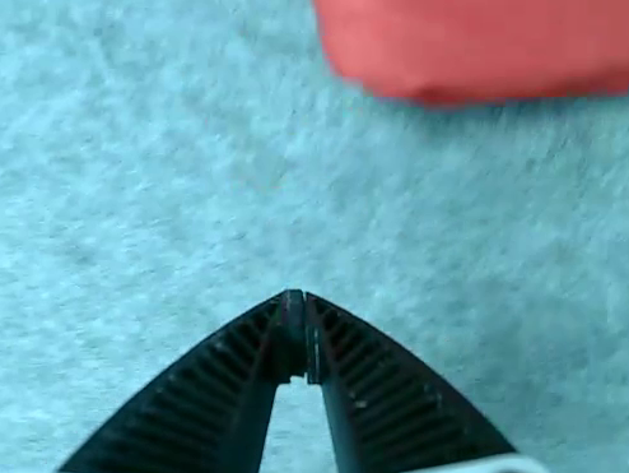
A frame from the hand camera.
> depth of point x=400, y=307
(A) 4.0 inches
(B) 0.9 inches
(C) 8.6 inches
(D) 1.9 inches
(C) 8.6 inches
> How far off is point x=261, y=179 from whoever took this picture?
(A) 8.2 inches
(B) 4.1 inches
(A) 8.2 inches
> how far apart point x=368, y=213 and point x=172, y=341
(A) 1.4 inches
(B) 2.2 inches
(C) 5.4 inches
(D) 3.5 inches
(D) 3.5 inches
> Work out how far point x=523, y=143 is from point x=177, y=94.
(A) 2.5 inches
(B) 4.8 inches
(B) 4.8 inches
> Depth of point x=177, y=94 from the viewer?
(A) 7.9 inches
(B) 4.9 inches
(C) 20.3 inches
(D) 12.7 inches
(A) 7.9 inches
